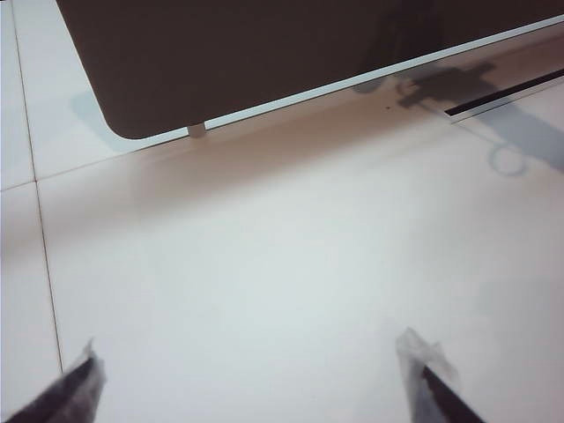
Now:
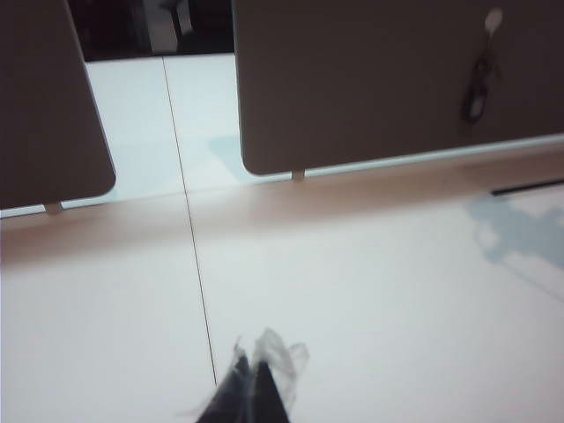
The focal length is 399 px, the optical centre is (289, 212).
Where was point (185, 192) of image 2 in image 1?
[35, 180]
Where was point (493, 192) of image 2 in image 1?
[448, 111]
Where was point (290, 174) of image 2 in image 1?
[185, 130]
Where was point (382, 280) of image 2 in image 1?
[325, 259]
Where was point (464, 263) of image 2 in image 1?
[429, 212]
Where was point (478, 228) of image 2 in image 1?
[439, 160]
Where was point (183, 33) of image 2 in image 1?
out of view
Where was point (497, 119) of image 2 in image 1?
[441, 12]
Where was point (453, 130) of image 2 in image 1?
[389, 35]
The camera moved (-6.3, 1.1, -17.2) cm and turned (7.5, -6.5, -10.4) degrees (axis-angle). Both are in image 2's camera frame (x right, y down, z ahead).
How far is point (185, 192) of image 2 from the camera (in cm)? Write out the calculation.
Match in image 1: (35, 180)
Lens distortion: small
Corrected for the turn = (35, 180) rotated by (-7.5, 6.5, 10.4) degrees = (101, 194)
Shift in x = 101 - 185 = -84 px
Pixels from centre = 101 - 289 = -188 px
Depth = (focal length × move right - pixels from centre × move ahead) / shift = (399 × (-6.3) - (-188) × (-17.2)) / (-84) = (-2513.7 - 3233.6) / (-84) = -5747.3 / (-84) = 68.4 cm
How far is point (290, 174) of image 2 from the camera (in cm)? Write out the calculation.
Match in image 1: (185, 130)
Lens distortion: small
Corrected for the turn = (185, 130) rotated by (-7.5, 6.5, 10.4) degrees = (245, 172)
Shift in x = 245 - 290 = -45 px
Pixels from centre = 245 - 289 = -44 px
Depth = (focal length × move right - pixels from centre × move ahead) / shift = (399 × (-6.3) - (-44) × (-17.2)) / (-45) = (-2513.7 - 756.8) / (-45) = -3270.5 / (-45) = 72.7 cm
